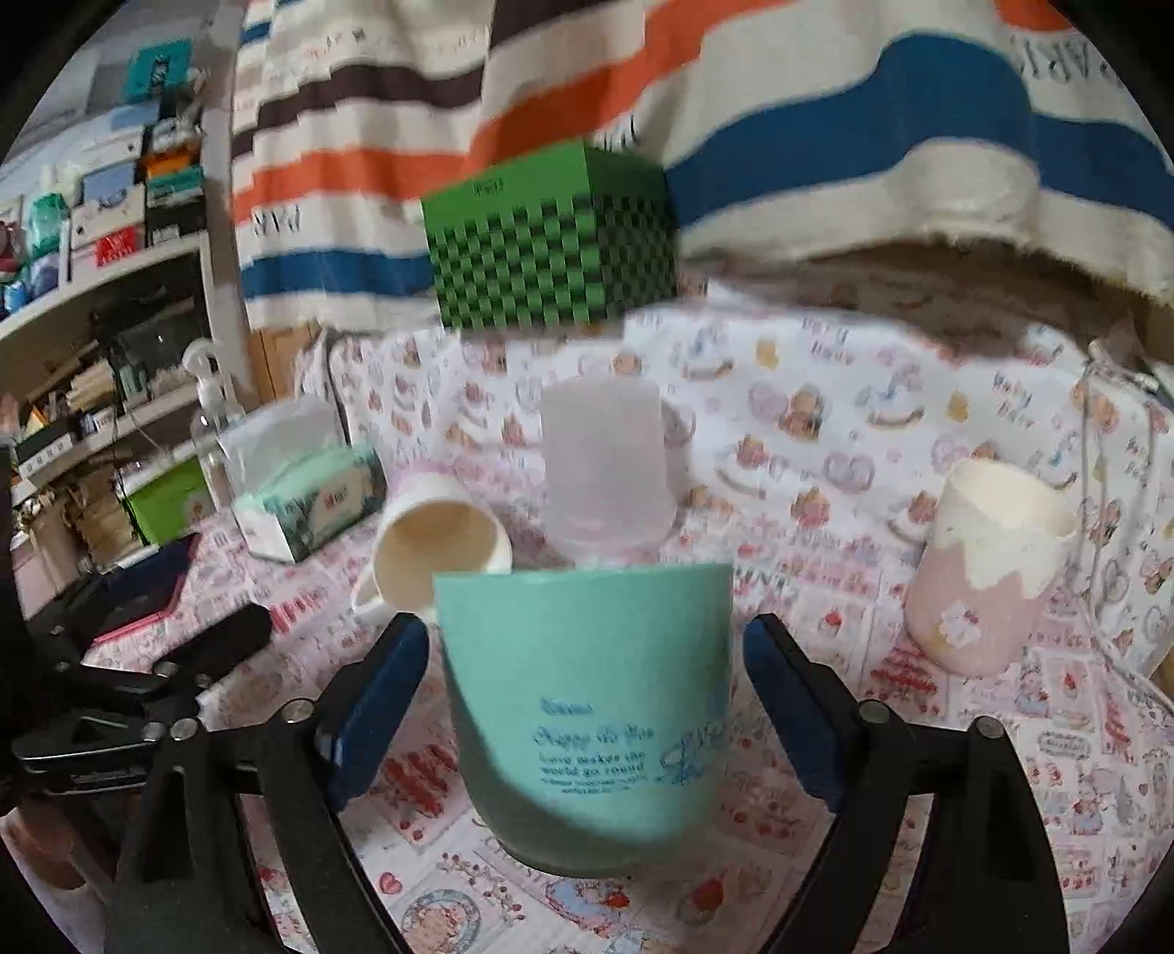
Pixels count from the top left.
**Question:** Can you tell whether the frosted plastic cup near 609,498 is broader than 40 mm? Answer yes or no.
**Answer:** Yes.

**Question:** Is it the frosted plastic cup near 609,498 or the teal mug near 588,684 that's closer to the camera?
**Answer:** The teal mug.

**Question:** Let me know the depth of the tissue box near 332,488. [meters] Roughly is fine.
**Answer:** 0.35 m.

